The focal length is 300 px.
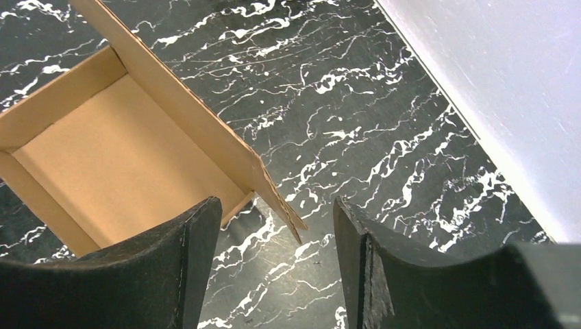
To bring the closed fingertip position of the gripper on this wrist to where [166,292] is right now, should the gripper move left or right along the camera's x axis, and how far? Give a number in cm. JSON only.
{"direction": "left", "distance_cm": 2.6}

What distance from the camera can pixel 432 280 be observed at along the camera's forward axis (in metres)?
0.049

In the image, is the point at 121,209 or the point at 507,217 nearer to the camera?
the point at 121,209

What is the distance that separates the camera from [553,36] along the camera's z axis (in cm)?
37.6

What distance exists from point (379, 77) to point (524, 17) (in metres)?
0.202

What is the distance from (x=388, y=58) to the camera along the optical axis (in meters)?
0.516

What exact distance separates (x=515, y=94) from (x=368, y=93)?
217mm

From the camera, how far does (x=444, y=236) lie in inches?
18.12

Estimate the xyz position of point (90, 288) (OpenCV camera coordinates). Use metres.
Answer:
(-0.035, 0.021, 0.051)

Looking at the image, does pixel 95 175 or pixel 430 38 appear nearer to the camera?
pixel 95 175

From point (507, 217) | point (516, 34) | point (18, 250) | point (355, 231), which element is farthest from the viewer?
point (507, 217)

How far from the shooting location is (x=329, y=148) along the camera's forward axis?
1.501 feet

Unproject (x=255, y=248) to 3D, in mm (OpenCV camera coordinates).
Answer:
(-48, 110, 404)

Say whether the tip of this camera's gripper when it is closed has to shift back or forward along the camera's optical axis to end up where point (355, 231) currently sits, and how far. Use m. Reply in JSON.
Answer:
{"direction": "back", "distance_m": 0.051}

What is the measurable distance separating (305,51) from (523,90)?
1.095ft

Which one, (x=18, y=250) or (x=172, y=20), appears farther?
(x=172, y=20)

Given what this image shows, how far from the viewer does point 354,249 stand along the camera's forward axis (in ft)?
0.330

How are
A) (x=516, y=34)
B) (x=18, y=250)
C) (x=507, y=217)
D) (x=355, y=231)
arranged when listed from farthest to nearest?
(x=507, y=217) → (x=516, y=34) → (x=18, y=250) → (x=355, y=231)

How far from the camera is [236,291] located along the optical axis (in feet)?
1.272

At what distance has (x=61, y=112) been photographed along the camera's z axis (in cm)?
38.6

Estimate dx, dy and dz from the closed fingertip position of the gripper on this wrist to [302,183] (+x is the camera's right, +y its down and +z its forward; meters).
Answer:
(0.024, 0.005, 0.288)

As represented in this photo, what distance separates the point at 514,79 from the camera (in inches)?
17.20

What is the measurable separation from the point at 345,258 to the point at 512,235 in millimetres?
510

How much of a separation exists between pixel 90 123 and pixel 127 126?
48 millimetres

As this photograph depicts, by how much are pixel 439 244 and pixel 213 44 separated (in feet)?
1.532

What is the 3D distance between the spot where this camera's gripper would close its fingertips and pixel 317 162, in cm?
30.4

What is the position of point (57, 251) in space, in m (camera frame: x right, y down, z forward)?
(-0.286, 0.103, 0.360)
